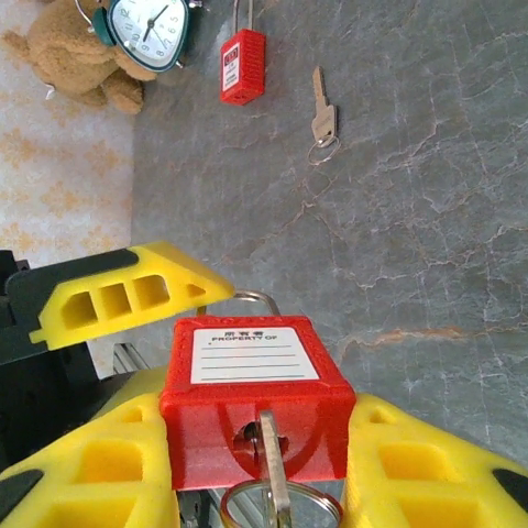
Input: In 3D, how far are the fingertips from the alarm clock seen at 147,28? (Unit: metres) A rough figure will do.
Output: ~0.45 metres
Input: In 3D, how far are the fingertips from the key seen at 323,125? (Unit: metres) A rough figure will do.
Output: ~0.21 metres
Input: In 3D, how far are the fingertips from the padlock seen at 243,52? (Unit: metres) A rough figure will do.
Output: ~0.30 metres
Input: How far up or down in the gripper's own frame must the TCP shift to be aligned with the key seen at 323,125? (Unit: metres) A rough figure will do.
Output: up: 0.03 metres
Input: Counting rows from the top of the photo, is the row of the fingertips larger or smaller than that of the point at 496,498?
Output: smaller
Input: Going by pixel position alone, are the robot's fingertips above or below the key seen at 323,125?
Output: below
